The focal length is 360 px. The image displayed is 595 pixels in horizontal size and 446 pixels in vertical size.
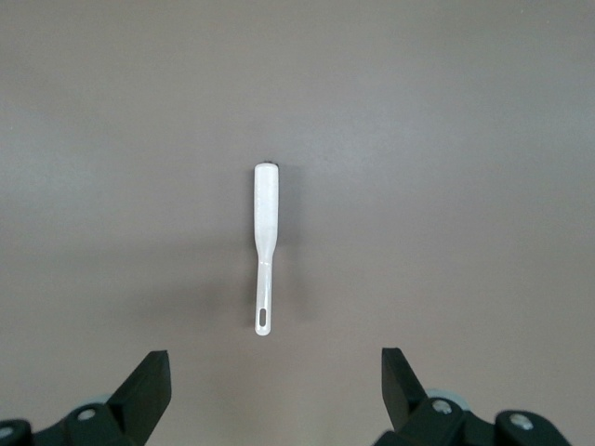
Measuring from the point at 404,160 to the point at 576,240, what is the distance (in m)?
0.349

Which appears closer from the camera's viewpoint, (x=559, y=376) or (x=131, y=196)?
(x=131, y=196)

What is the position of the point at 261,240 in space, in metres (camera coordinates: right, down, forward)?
(-0.062, 0.026, 0.590)

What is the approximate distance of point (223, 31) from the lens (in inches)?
23.39

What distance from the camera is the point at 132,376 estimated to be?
0.217m

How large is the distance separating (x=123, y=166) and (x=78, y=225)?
0.436 feet

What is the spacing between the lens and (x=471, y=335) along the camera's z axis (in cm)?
66.3

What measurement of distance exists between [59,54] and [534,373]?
101.8 centimetres

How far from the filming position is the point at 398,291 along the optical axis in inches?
25.65

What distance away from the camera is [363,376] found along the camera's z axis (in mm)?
668

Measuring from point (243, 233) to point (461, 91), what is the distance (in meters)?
0.450

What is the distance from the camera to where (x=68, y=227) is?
2.070ft

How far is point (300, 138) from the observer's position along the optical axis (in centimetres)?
61.7

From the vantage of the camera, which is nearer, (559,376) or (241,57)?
(241,57)

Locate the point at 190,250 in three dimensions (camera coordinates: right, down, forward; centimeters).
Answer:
(-19.5, 4.6, 64.0)

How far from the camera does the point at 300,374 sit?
0.667m
